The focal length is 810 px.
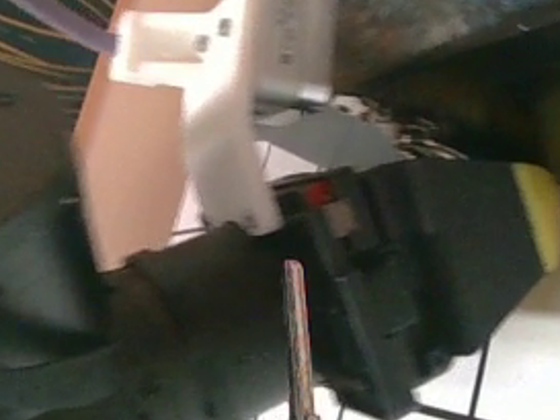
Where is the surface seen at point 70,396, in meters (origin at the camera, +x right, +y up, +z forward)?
(-0.044, -0.039, 0.171)

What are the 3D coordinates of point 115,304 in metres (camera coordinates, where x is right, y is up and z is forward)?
(-0.041, -0.023, 0.202)

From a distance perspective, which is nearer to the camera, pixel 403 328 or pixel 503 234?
pixel 403 328

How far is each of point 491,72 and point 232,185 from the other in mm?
75

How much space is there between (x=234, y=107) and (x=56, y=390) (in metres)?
0.090

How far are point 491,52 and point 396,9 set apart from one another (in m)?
0.055

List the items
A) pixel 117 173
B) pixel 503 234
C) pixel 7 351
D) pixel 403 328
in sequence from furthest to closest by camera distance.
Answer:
1. pixel 117 173
2. pixel 503 234
3. pixel 403 328
4. pixel 7 351

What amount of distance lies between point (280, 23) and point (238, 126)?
3.5 centimetres

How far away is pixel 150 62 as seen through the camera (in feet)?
0.847

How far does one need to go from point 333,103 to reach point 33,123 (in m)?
0.112

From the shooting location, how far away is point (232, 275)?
0.216 m

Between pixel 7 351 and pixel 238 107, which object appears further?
pixel 238 107

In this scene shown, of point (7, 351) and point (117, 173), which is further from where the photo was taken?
point (117, 173)

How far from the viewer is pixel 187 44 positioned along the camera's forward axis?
253 millimetres

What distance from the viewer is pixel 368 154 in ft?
0.874

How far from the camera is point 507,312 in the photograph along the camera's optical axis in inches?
9.31

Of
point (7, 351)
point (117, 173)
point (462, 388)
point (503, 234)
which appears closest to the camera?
point (7, 351)

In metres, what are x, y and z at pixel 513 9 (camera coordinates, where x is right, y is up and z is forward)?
(0.054, 0.046, 0.185)

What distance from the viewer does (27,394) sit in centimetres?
16.2

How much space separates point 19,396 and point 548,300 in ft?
0.643

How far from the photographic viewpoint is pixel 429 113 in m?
0.244

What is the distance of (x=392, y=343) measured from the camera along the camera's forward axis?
21.3 centimetres

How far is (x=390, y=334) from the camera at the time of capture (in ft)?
0.701
